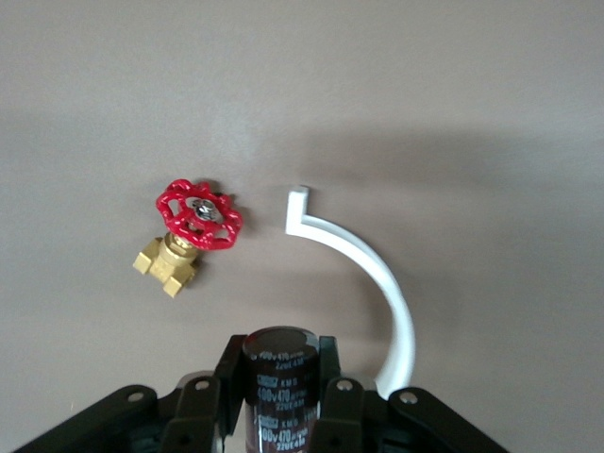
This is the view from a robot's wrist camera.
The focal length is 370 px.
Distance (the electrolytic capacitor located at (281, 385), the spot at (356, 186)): 0.138 meters.
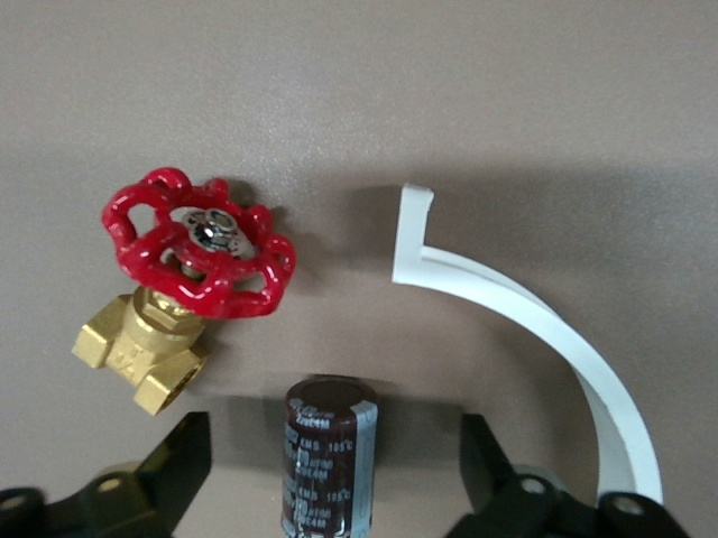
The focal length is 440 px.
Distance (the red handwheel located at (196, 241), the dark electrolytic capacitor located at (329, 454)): 0.070 meters.
